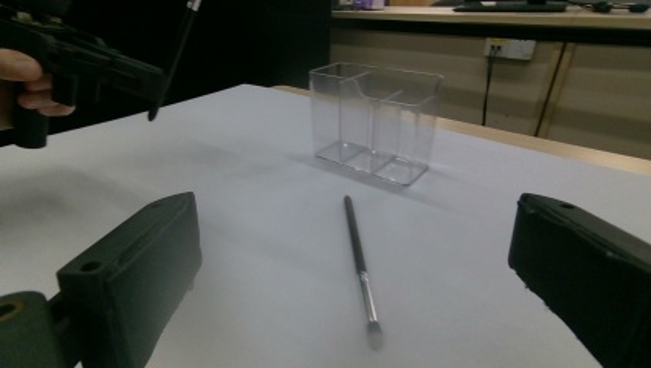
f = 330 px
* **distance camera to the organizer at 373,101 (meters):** 0.32
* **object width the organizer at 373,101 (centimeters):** 13
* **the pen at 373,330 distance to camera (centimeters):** 20
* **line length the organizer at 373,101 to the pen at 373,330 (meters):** 0.20
